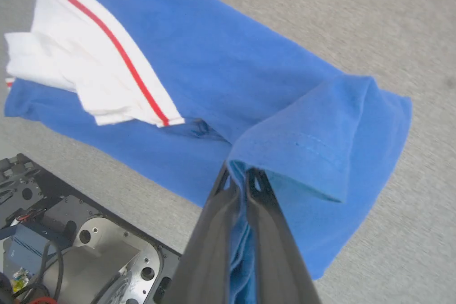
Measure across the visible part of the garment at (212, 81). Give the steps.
Real span ~ 15.5 cm
Edge pixels: (159, 183), (246, 17)
Span in pixels = sqrt((246 - 159)**2 + (183 - 17)**2) = 187 px
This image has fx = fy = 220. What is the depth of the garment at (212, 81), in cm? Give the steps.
Depth = focal length * real span / span in pixels = 220 * 15.5 / 187 = 18.2 cm
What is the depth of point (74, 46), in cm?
17.6
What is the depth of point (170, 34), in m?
0.177
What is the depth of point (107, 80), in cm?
17.5
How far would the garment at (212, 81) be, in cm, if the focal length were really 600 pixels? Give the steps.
Depth = focal length * real span / span in pixels = 600 * 15.5 / 187 = 49.7 cm
